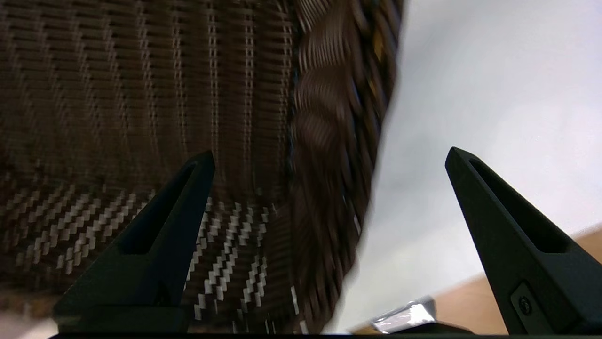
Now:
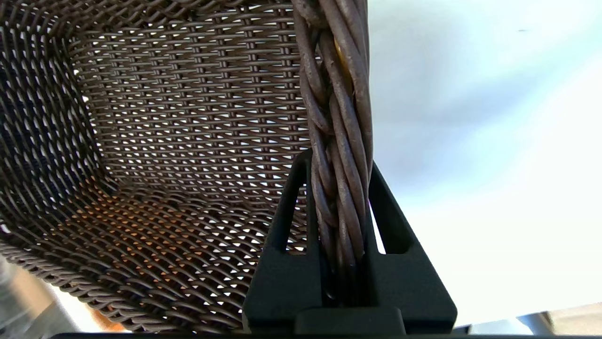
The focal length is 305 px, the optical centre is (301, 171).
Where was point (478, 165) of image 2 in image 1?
[393, 117]
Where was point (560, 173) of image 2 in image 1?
[475, 123]
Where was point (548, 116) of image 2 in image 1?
[467, 54]
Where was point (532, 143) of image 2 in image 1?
[450, 89]
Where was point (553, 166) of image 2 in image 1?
[469, 115]
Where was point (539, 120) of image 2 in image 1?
[458, 60]
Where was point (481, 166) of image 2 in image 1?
[397, 120]
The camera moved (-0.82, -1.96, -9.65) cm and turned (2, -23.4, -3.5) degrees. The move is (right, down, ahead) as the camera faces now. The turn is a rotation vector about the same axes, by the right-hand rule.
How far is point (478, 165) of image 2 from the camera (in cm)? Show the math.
Match in image 1: (393, 117)
Lens distortion: small
Without the rotation = (393, 117) rotated by (-2, 23.4, 3.5) degrees = (561, 127)
Disparity in x = 561 − 478 = 83 px
Pixels from centre = 561 − 301 = 260 px
Depth = (focal length × move right − pixels from centre × move ahead) / disparity = (305 × (-0.82) − 260 × (-9.65)) / 83 = (-250.1 − (-2509)) / 83 = 2258.9 / 83 = 27.2 cm
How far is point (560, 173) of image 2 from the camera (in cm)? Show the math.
Match in image 1: (475, 123)
Lens distortion: small
Without the rotation = (475, 123) rotated by (-2, 23.4, 3.5) degrees = (709, 135)
Disparity in x = 709 − 560 = 149 px
Pixels from centre = 709 − 301 = 408 px
Depth = (focal length × move right − pixels from centre × move ahead) / disparity = (305 × (-0.82) − 408 × (-9.65)) / 149 = (-250.1 − (-3937.2)) / 149 = 3687.1 / 149 = 24.7 cm
